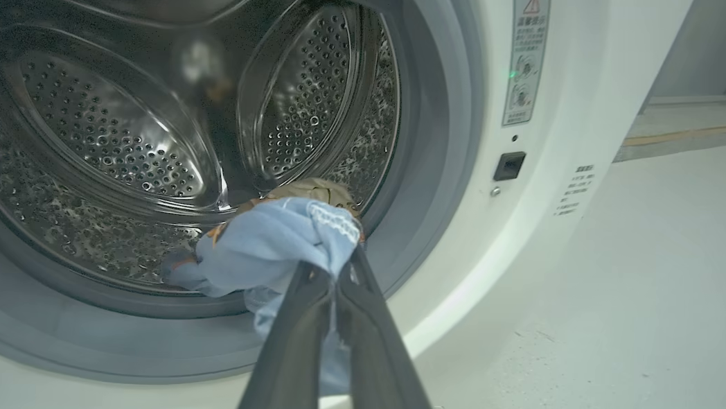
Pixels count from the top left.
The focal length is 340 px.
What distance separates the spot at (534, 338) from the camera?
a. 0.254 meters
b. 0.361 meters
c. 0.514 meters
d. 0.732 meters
d
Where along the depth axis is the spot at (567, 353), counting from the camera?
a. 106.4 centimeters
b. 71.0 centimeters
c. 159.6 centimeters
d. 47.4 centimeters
b
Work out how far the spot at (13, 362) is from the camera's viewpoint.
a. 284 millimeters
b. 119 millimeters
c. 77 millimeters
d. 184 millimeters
d
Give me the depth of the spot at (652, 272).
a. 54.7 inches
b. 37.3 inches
b
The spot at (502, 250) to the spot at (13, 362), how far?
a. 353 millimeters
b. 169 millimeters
a
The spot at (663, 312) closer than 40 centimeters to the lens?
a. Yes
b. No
b
